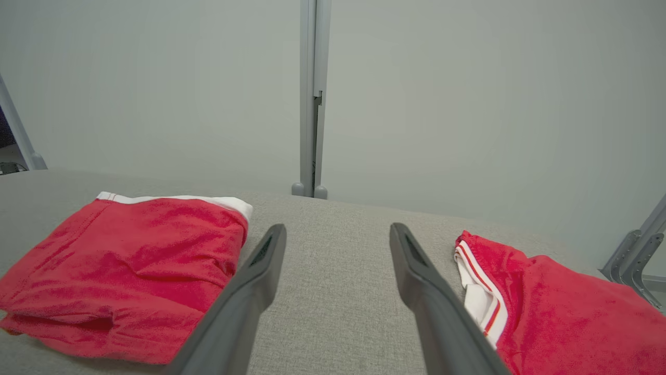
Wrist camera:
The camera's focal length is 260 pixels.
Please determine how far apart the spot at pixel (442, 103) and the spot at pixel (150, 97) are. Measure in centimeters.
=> 78.0 cm
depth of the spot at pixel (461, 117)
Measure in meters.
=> 0.628 m
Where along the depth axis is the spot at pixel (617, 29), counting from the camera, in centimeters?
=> 50.3 cm
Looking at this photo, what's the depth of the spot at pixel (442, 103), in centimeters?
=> 62.1 cm
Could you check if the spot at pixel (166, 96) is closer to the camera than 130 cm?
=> yes
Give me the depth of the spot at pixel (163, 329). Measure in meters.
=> 0.170 m
